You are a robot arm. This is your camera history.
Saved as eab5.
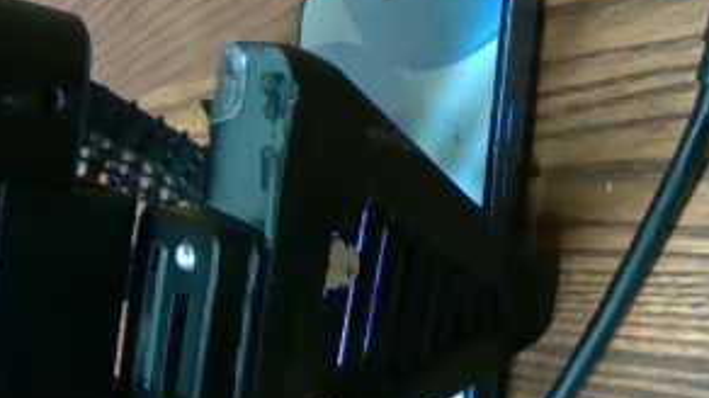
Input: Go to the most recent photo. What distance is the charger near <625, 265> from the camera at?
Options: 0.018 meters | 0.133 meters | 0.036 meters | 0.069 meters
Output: 0.133 meters
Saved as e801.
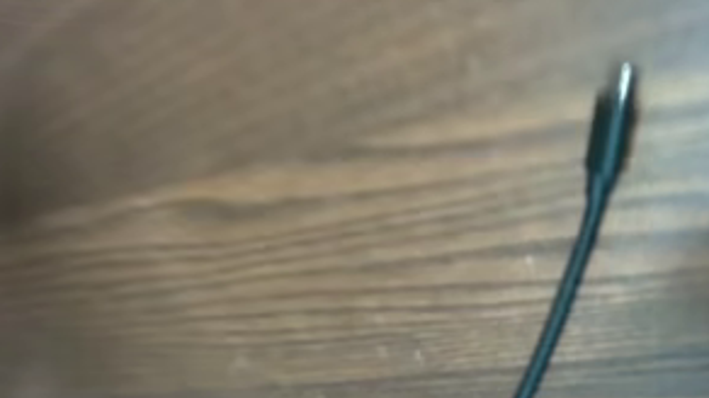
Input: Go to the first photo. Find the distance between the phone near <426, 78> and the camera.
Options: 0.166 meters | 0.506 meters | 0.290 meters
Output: 0.166 meters
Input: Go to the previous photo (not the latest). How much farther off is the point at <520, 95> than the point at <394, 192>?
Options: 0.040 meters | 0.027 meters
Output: 0.040 meters
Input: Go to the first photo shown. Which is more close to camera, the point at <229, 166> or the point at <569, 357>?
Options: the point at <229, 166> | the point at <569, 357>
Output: the point at <229, 166>
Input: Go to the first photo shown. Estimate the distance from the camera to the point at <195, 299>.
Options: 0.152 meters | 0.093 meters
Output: 0.093 meters
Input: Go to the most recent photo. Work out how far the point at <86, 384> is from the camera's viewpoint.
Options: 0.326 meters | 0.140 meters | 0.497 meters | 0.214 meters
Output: 0.326 meters
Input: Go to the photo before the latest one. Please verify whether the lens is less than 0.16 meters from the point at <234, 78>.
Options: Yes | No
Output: Yes
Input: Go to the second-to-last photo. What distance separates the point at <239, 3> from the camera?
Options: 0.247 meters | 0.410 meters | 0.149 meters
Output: 0.247 meters
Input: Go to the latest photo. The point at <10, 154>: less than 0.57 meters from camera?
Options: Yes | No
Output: Yes
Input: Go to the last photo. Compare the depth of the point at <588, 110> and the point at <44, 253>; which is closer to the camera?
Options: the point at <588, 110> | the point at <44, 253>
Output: the point at <588, 110>
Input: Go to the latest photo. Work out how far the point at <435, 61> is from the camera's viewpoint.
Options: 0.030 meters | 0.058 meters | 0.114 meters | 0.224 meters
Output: 0.224 meters
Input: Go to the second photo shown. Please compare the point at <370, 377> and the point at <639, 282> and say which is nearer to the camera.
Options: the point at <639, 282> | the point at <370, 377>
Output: the point at <639, 282>
